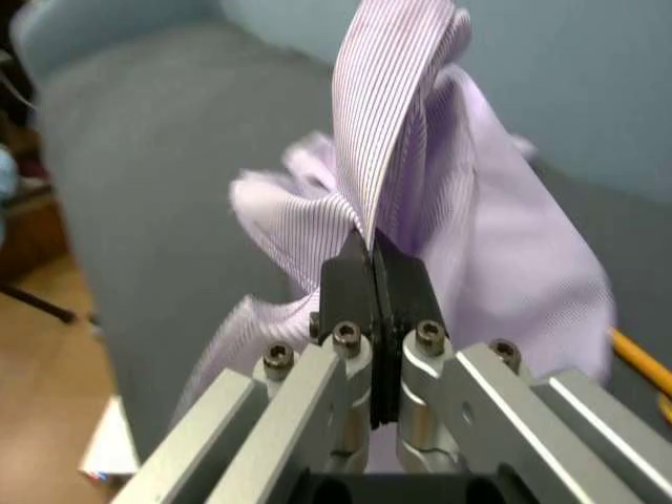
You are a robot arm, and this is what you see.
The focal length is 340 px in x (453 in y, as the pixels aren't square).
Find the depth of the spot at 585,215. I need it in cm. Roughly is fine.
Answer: 41 centimetres
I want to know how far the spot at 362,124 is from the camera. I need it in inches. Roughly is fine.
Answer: 5 inches
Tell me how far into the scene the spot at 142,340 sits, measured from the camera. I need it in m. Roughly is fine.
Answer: 0.33 metres
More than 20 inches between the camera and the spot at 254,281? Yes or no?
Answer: no
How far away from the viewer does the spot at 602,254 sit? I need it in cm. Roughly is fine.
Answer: 36 centimetres
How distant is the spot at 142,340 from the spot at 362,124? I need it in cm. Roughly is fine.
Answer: 30 centimetres
